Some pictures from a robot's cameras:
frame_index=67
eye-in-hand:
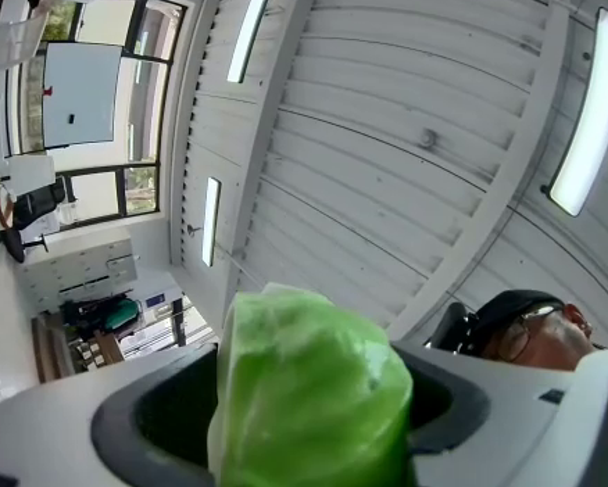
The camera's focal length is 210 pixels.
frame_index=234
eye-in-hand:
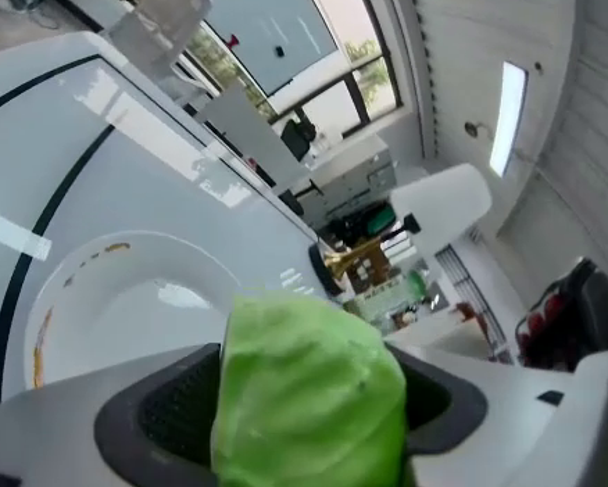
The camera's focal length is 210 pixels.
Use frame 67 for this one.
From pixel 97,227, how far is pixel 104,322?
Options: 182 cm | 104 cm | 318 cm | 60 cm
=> 182 cm
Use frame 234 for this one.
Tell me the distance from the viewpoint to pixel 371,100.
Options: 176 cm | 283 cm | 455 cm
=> 283 cm
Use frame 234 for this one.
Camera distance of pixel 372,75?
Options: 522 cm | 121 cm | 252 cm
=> 252 cm
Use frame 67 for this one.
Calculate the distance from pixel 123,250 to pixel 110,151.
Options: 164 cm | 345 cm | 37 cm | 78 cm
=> 164 cm
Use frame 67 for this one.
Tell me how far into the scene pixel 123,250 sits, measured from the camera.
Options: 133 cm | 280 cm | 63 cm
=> 280 cm
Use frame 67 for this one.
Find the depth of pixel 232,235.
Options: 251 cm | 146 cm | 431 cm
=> 251 cm
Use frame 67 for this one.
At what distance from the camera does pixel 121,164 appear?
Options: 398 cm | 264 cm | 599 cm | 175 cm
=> 264 cm
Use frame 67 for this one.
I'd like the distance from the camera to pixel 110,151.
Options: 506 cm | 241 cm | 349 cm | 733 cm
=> 241 cm
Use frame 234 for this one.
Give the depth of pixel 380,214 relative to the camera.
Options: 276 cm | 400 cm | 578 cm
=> 400 cm
